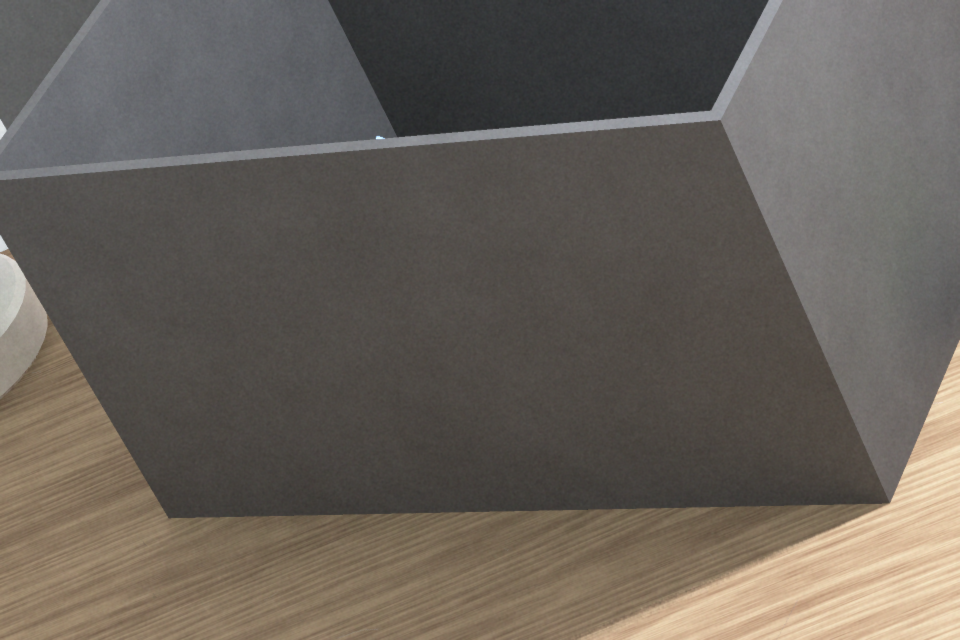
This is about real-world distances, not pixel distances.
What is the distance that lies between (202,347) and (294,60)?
255 millimetres

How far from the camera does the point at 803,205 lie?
1570mm

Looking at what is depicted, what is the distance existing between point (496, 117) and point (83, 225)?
1.121 ft

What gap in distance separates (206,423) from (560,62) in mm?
302

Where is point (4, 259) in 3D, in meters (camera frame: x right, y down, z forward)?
(-0.264, -0.034, 2.033)

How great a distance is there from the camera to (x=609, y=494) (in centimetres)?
169.8

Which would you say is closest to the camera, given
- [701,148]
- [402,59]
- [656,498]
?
[701,148]

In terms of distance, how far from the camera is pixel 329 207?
1637 millimetres

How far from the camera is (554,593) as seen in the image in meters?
1.674

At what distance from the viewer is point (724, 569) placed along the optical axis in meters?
1.639

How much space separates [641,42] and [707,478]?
324mm

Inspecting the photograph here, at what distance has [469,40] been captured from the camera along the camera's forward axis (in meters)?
1.951

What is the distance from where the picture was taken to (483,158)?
5.177ft

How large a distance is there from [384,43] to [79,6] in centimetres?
130.4

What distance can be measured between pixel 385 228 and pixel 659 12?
31.1 centimetres

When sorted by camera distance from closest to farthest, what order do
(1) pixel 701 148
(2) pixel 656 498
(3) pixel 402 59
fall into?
(1) pixel 701 148 < (2) pixel 656 498 < (3) pixel 402 59

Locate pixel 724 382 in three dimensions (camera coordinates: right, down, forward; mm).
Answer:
(108, 28, 1617)

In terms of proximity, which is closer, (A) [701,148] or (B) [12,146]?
(A) [701,148]

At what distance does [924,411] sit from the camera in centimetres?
166.5

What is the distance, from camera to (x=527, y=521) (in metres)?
1.723

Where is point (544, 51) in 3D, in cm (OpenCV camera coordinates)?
(3.4, -14.2, 193.6)
